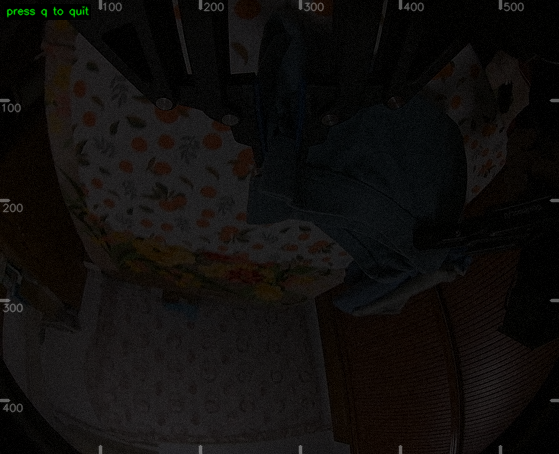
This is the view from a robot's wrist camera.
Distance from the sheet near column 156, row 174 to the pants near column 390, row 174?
25.7 cm
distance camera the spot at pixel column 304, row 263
46.0 cm
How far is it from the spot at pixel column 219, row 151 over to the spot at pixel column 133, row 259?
103.6 cm
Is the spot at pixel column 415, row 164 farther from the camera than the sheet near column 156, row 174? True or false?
False
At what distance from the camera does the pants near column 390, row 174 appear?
14.4 cm
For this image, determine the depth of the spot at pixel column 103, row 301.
137.0 cm
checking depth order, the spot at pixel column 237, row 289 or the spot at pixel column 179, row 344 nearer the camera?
The spot at pixel column 237, row 289
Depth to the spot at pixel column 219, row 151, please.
23.1 cm
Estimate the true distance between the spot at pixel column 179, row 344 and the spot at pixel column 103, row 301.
81.0 cm
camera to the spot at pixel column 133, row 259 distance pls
93.2 cm
